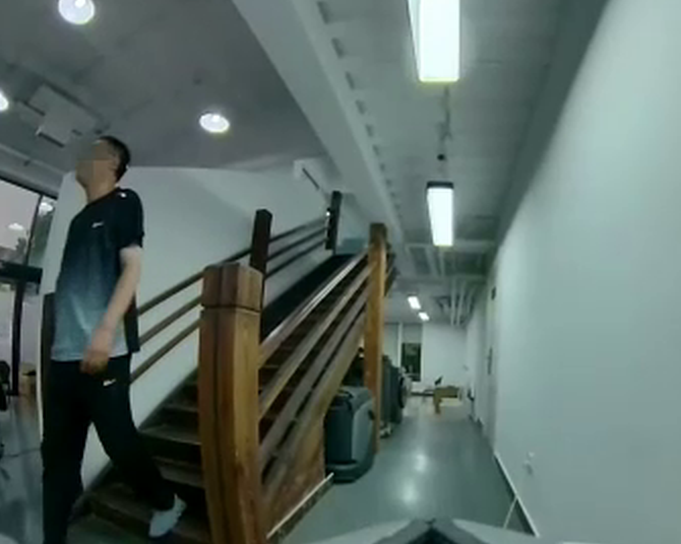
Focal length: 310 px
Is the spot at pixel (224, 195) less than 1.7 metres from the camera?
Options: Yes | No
No
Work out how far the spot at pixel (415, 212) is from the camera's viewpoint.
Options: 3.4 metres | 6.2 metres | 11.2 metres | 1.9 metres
3.4 metres
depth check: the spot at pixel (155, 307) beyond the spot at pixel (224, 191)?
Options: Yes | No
No
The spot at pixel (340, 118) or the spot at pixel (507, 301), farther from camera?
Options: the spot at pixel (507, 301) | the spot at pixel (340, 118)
the spot at pixel (507, 301)
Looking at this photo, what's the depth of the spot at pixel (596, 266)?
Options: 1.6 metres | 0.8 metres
0.8 metres
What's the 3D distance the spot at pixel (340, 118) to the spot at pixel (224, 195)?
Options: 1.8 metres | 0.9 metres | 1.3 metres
1.8 metres
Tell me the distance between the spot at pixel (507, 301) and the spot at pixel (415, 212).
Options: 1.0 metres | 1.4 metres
1.4 metres
